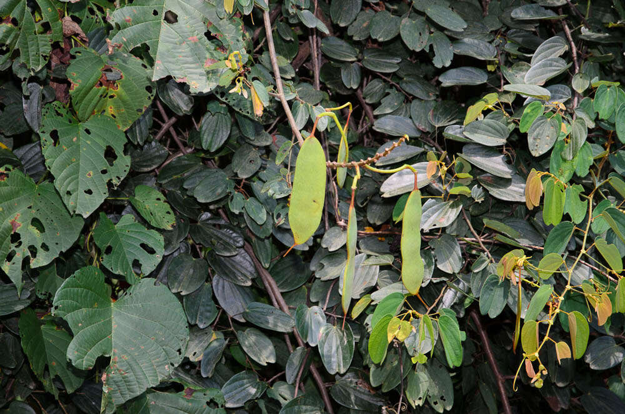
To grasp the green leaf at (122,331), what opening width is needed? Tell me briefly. About 10.5 centimeters across.
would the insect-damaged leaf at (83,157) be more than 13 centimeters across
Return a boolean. False
